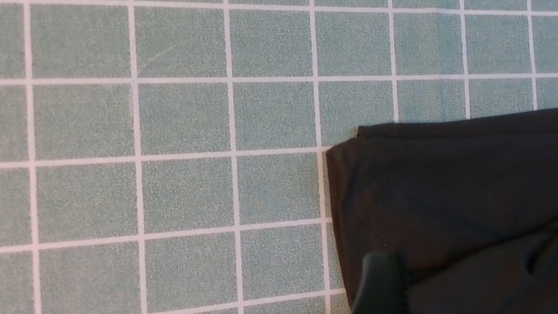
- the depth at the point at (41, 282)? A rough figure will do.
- Its depth is about 29 cm.
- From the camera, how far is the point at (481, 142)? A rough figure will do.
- Depth: 34 cm.
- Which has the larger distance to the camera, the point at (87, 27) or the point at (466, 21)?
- The point at (466, 21) sits farther back.
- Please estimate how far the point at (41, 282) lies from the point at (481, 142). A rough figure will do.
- Best guess: 24 cm.
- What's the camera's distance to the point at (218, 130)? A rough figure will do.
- I'd say 32 cm.
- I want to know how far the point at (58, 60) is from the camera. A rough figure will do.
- I'd estimate 30 cm.
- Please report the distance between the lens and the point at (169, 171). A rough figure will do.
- 31 cm.
